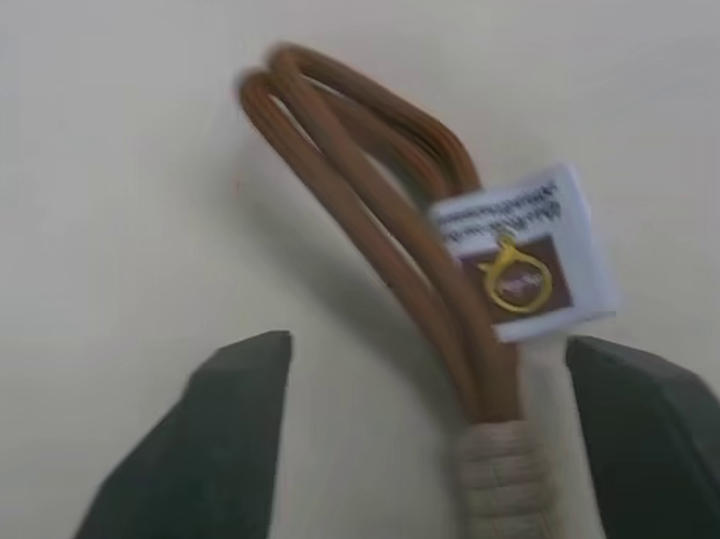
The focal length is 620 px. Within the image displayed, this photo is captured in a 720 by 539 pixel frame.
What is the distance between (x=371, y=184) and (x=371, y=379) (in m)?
0.035

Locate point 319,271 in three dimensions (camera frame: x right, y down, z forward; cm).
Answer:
(-0.7, 0.0, 11.9)

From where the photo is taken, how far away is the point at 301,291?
118 millimetres

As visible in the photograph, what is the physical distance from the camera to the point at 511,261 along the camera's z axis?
0.109m

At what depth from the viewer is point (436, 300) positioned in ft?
0.340

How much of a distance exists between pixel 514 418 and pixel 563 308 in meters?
0.021

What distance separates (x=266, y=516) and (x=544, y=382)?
0.175 ft

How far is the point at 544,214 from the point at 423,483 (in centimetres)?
5.2

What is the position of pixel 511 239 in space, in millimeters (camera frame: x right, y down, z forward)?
(27, -5, 110)

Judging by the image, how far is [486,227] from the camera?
111mm

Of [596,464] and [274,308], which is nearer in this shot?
[596,464]

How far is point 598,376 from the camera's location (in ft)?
0.298

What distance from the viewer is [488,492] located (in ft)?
0.314

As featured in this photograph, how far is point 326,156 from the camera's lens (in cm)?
11.4

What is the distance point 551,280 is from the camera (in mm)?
107

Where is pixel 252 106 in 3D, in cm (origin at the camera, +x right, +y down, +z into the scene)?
(-1.9, -3.0, 11.6)

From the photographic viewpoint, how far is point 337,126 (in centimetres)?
11.5

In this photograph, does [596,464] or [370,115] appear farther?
[370,115]

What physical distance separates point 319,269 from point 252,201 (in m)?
0.020
